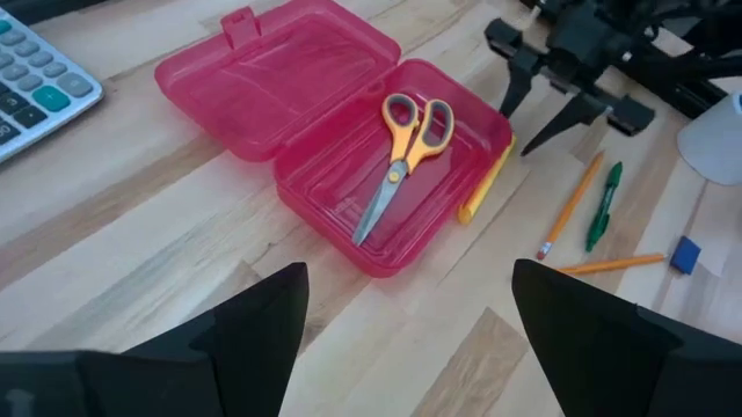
- If the arm must stay on the far side of the grey calculator near (50, 90) from the yellow-handled scissors near (429, 145), which side of the grey calculator near (50, 90) should it be on, right or left? Return JSON.
- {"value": "left"}
- If a text caption were centered exactly between the yellow-handled scissors near (429, 145) and the grey calculator near (50, 90), on which side of the caption would the grey calculator near (50, 90) be: right or left? Return JSON.
- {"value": "left"}
